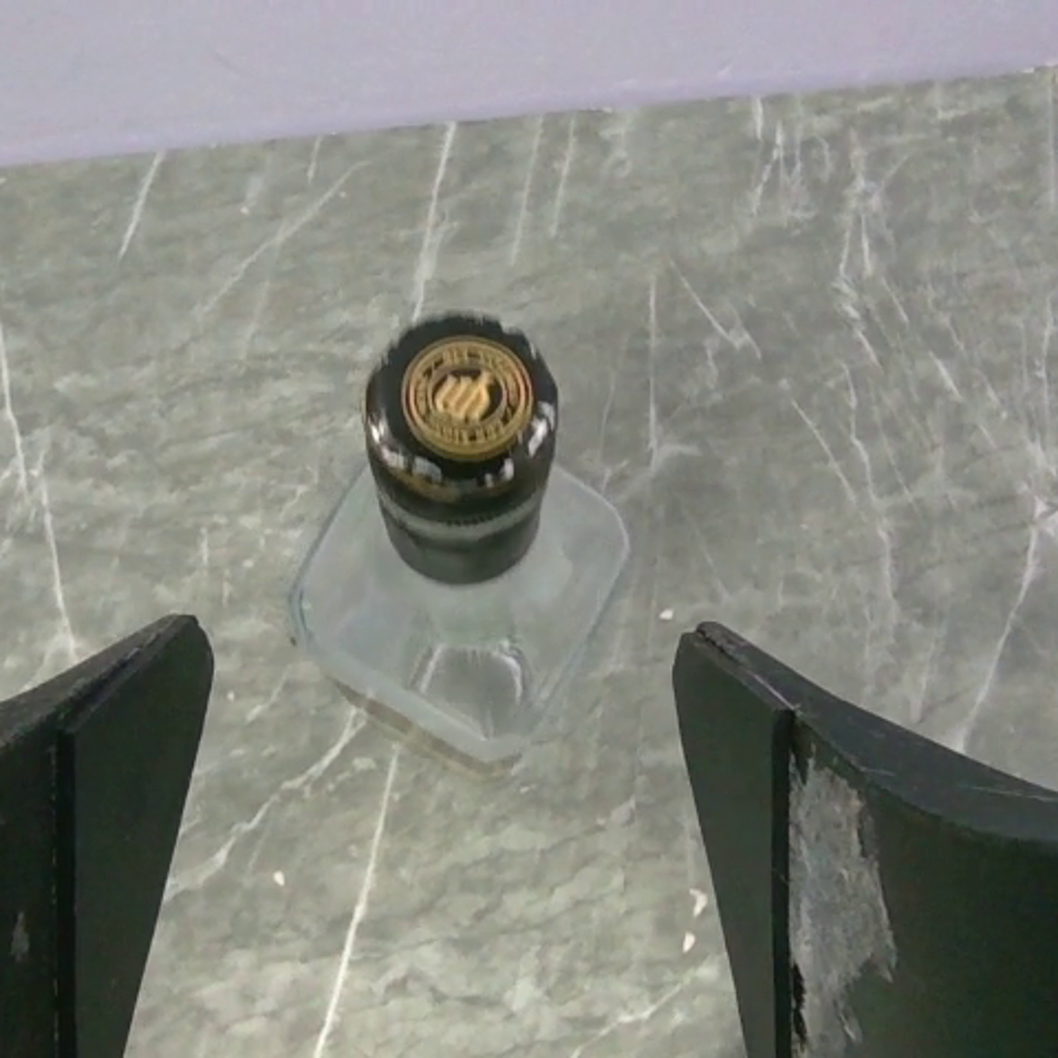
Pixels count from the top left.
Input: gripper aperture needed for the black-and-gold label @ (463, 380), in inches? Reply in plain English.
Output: Side to side, the width of the black-and-gold label @ (463, 380) is about 0.7 inches.
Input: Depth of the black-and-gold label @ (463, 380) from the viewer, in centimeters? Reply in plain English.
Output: In camera coordinates, the black-and-gold label @ (463, 380) has a depth of 13.6 centimeters.
